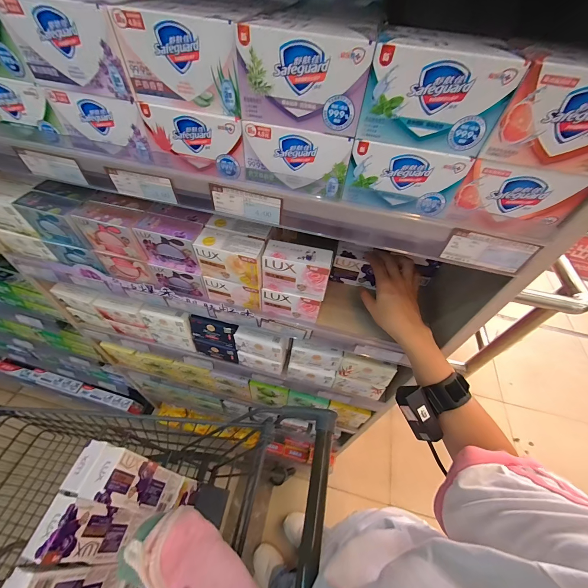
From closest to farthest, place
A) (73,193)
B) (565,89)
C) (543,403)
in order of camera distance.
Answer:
(565,89) → (73,193) → (543,403)

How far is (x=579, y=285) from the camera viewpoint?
0.947m

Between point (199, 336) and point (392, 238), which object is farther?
point (199, 336)

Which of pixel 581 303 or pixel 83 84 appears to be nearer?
pixel 83 84

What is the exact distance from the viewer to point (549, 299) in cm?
89.8

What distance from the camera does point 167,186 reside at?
29.9 centimetres

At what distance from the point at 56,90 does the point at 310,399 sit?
69.7 centimetres

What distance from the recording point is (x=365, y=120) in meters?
0.215

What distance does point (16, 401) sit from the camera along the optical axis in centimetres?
131.1

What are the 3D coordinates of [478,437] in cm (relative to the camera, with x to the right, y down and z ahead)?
(23.6, 18.3, 35.2)

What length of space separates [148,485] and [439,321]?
0.546 m

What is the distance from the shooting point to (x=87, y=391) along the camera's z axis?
1.120 metres

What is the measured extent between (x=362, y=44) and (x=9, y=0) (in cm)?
26.7

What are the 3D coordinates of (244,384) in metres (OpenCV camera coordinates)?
(-0.131, 0.238, 0.724)

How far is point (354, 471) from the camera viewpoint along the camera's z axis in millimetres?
1330

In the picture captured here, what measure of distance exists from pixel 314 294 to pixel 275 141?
206 millimetres

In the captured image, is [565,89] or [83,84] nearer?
[565,89]

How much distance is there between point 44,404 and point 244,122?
1.803 m

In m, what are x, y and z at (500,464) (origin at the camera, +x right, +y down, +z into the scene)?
(0.217, 0.179, 0.290)

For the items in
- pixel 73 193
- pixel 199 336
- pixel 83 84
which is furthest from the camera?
pixel 199 336

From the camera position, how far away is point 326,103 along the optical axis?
21.3 centimetres

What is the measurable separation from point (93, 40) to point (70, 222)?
0.842 feet

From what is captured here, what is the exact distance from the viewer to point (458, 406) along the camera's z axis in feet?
1.150
